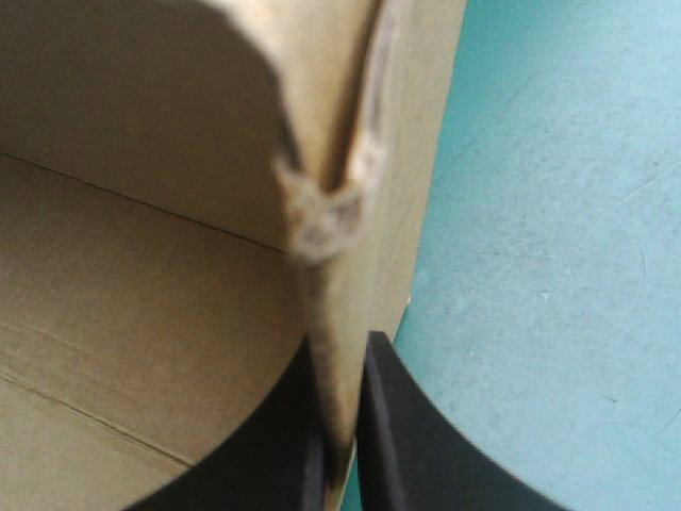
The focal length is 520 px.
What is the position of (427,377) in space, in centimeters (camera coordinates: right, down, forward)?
(3.8, 6.4, 22.9)

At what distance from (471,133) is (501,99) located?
29 millimetres

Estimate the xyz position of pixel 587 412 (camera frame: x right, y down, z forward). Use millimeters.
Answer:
(101, 74, 215)

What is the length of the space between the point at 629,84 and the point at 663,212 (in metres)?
0.080

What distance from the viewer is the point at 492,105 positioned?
0.293 m

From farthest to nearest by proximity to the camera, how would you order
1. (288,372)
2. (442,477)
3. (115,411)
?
(115,411)
(288,372)
(442,477)

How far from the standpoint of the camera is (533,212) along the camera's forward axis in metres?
0.260

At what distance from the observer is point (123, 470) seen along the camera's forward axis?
7.41 inches

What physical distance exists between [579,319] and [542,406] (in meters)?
0.042

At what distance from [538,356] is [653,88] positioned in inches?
6.48

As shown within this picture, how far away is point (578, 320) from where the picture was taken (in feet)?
0.762

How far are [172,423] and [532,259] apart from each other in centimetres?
17.1

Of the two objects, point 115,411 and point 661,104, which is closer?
point 115,411

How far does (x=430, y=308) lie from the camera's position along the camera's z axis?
243 millimetres

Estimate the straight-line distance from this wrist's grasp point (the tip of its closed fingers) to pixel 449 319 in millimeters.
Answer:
127

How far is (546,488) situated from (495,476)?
164 millimetres

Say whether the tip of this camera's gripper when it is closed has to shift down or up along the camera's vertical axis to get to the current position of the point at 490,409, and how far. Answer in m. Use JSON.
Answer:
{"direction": "down", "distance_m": 0.042}

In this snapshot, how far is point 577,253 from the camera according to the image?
0.810 feet

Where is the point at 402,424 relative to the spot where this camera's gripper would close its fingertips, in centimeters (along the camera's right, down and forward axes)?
(0.8, -0.2, -4.1)

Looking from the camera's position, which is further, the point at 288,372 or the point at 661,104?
the point at 661,104

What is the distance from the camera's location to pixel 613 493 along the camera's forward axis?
20.0cm

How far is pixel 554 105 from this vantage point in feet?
0.944

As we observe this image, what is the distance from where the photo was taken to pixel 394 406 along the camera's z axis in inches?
3.40

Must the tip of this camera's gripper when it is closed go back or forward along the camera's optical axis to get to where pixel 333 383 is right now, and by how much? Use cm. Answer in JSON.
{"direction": "back", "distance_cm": 2.5}

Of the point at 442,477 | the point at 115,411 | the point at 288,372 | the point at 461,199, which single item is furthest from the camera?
the point at 461,199

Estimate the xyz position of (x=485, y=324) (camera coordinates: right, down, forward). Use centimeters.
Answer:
(6.6, 4.2, 23.7)

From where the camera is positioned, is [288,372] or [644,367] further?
[644,367]
